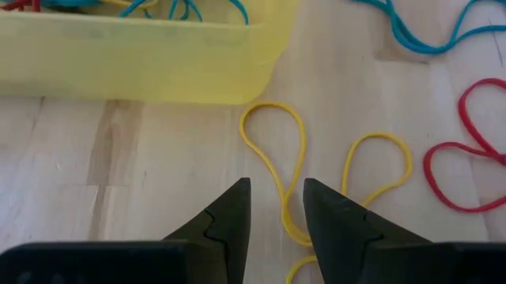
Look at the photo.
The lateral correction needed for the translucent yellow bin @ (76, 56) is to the left.
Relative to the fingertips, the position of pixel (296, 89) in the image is higher.
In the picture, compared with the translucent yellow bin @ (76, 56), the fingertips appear lower.
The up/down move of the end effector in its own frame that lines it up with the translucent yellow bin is 5cm up.
